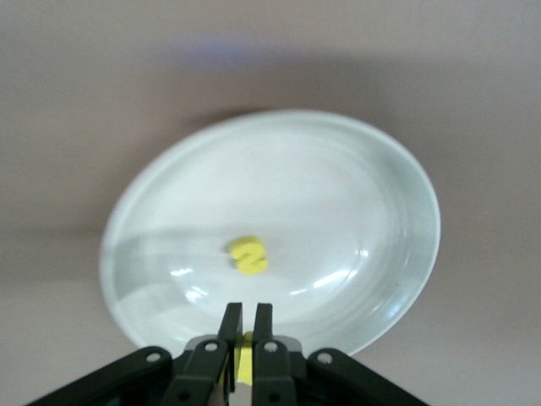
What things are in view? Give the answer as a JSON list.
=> ["white dish", "yellow letter S", "yellow piece between the gripper jaws", "black gripper", "grey-beige surface"]
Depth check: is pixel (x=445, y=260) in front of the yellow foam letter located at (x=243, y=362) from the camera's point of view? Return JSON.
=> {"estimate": false}
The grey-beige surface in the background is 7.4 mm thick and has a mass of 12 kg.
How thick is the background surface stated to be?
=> The background surface is stated to be 7.4 mm thick.
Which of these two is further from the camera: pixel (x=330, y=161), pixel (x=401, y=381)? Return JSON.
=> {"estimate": "pixel (x=401, y=381)"}
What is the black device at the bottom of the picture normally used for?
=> It is used for gripping and picking up objects.
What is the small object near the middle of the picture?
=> It is a yellow letter S.
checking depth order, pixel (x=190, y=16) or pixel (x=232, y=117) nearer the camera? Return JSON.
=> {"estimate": "pixel (x=190, y=16)"}
